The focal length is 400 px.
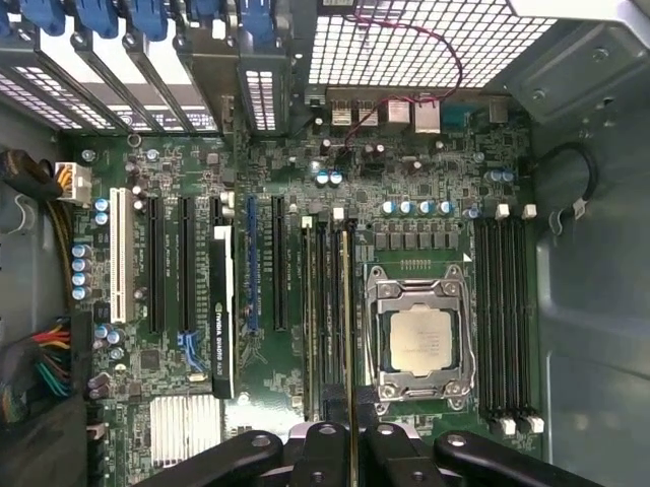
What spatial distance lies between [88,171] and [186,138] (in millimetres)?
67

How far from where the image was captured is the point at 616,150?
22.2 centimetres

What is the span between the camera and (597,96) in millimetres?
204

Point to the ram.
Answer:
[345,325]

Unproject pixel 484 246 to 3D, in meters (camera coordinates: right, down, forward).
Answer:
(0.114, -0.002, 0.286)

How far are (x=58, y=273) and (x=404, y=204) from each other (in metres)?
0.231

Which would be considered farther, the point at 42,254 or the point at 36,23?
the point at 42,254

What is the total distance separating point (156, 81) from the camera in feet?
0.634

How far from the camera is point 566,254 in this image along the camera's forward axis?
268mm

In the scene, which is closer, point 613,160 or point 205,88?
point 205,88

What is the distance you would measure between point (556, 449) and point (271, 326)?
0.217 m

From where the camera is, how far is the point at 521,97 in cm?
24.0

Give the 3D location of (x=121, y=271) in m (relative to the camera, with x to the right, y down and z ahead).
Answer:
(-0.128, 0.014, 0.251)

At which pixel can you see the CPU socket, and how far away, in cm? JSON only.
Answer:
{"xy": [421, 340], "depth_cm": 27.5}

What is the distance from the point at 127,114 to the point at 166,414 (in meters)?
0.188

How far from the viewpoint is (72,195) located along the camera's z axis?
24.1 centimetres

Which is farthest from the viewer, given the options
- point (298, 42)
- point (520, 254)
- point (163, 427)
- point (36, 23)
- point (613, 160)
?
point (520, 254)

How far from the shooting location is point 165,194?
0.885 ft

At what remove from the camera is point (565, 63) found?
0.199 metres
